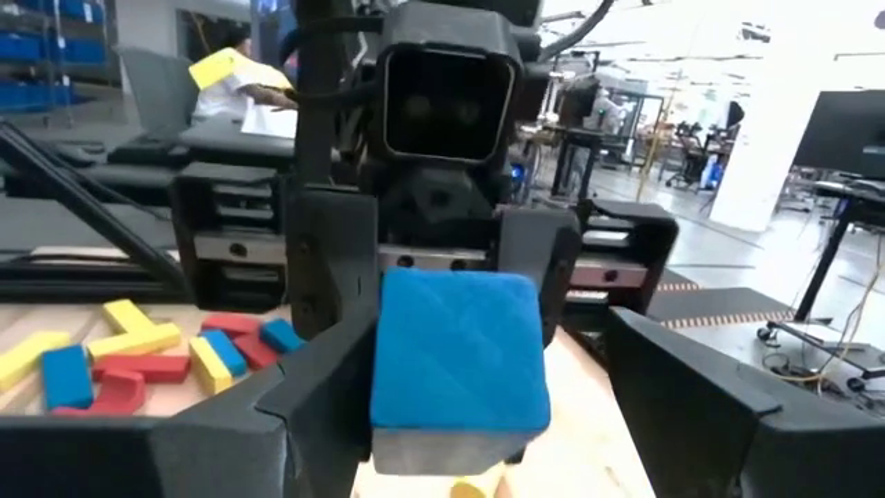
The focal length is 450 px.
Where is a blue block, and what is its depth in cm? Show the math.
Position in the image: (459, 410)
Endpoints: (374, 371), (544, 375)
Size in pixels = sqrt((544 - 374)**2 + (375 - 371)**2) = 170 px
Real size ~ 3.0 cm
Depth = focal length * real size / size in pixels = 450 * 3.0 / 170 = 7.9 cm
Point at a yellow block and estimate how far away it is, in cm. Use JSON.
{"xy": [20, 360], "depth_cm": 40.2}
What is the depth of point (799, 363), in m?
2.64
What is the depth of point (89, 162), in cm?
83.4
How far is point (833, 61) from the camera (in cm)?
440.8
